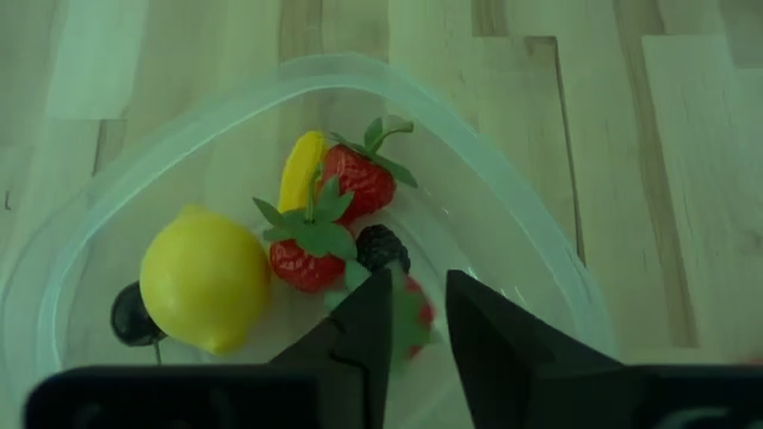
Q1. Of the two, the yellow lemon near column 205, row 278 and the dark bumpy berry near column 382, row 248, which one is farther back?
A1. The dark bumpy berry

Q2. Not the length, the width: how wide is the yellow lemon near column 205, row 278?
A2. 4.5 cm

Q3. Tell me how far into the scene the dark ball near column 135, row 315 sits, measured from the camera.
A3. 14.6 cm

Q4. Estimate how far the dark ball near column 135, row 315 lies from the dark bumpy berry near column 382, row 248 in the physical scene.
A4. 9.7 cm

